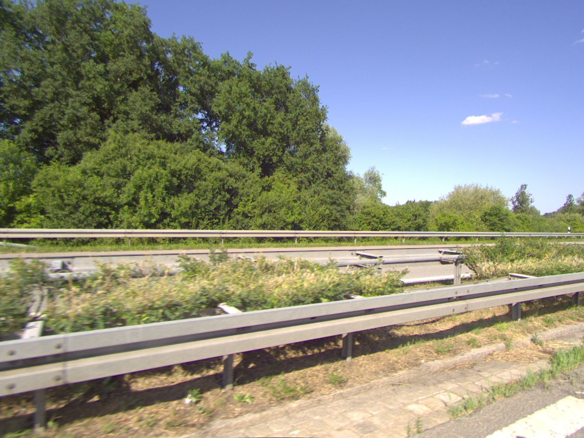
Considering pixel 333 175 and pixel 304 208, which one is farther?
pixel 333 175

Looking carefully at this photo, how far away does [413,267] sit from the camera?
9100mm

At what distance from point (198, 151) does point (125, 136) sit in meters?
3.70

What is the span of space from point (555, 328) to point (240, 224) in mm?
15574

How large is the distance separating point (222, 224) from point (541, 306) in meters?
15.0

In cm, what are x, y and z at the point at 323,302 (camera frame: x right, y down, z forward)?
(27, 69, 311)

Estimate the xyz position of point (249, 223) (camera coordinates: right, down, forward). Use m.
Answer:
(-2.31, 0.23, 19.38)

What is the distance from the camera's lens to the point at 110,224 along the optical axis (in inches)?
613

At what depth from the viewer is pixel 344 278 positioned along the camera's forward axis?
3380mm

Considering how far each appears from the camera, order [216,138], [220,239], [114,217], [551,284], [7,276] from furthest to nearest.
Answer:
[216,138] → [220,239] → [114,217] → [551,284] → [7,276]

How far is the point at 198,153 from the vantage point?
19.2 m

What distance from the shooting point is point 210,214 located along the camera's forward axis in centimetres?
1871

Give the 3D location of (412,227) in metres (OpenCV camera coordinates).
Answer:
(7.73, 0.55, 23.25)

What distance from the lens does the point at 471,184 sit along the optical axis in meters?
52.3

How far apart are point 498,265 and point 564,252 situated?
315cm

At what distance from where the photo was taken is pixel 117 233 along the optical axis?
45.7 feet

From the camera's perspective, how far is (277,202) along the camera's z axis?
20285 millimetres

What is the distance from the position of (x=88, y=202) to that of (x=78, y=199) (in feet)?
1.27

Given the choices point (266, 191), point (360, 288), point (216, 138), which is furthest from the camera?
point (216, 138)

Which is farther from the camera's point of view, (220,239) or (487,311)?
(220,239)

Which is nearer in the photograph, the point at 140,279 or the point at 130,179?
the point at 140,279

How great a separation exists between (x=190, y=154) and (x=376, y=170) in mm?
28332

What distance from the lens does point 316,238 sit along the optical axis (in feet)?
69.6
